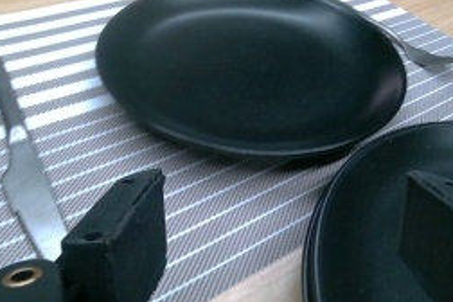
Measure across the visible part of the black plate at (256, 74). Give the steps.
Actual size ~ 20.6 cm
Edge pixels: (97, 62), (406, 76)
Size in the image = sqrt((406 - 97)**2 + (76 - 62)**2) = 309 px
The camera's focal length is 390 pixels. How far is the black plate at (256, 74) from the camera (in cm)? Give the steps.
Depth = focal length * actual size / size in the image = 390 * 20.6 / 309 = 26.0 cm
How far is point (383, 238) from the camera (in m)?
0.187
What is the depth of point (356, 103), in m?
0.265
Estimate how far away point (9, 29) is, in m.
0.307
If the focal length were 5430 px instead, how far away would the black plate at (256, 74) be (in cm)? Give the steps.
Depth = focal length * actual size / size in the image = 5430 * 20.6 / 309 = 362.0 cm
